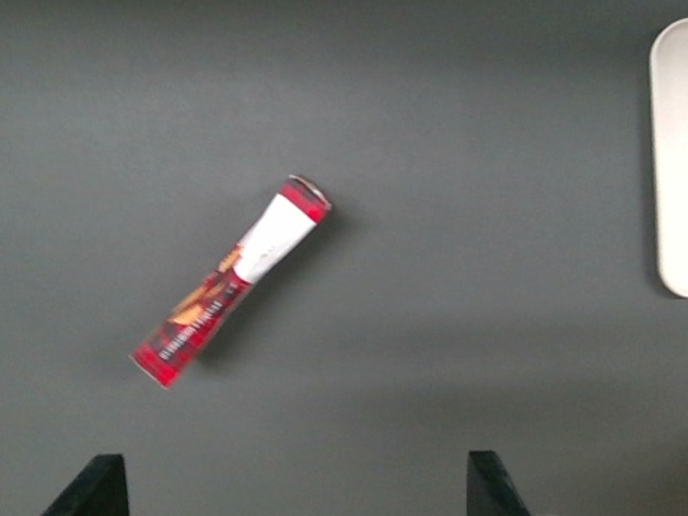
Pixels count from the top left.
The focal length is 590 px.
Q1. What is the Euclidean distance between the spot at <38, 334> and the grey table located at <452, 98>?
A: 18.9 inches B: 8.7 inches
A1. A

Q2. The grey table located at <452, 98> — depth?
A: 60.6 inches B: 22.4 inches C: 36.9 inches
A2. B

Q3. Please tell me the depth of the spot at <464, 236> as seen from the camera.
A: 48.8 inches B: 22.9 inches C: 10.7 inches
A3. B

